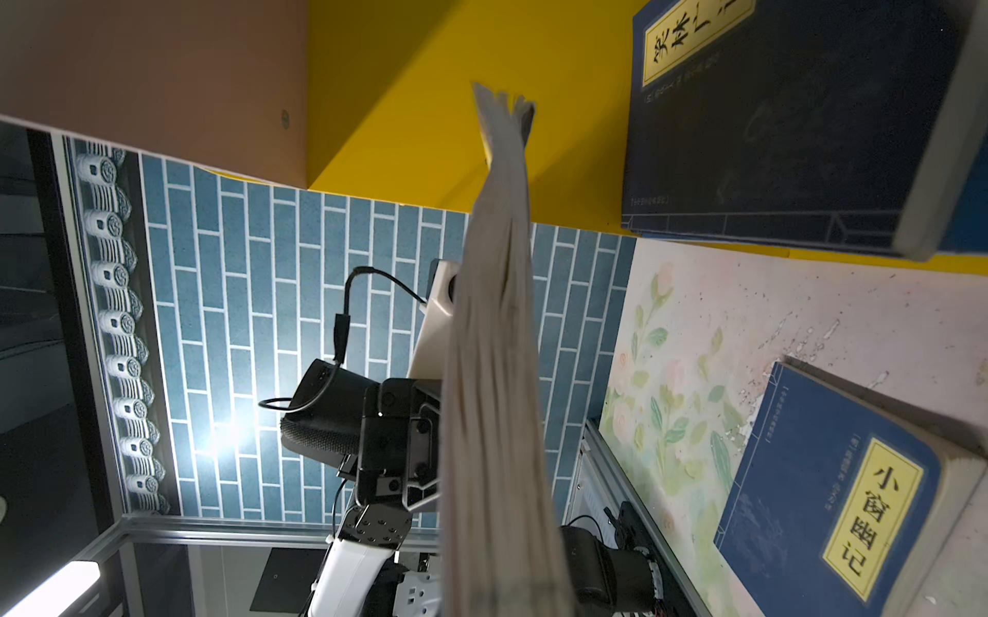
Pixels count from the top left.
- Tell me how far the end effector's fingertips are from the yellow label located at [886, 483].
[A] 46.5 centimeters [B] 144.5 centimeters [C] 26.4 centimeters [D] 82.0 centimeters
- C
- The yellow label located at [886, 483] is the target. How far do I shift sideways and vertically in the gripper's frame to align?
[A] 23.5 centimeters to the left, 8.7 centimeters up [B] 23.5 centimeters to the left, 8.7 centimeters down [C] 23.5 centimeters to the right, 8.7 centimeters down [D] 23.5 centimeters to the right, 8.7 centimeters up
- C
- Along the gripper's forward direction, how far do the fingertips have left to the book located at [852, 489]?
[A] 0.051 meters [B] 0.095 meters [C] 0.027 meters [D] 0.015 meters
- B
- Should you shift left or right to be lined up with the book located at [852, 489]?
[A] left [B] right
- B
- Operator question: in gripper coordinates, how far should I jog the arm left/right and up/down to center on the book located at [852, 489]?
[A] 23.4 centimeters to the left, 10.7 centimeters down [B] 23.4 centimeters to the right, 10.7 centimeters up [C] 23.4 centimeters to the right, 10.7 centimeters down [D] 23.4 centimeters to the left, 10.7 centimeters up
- C
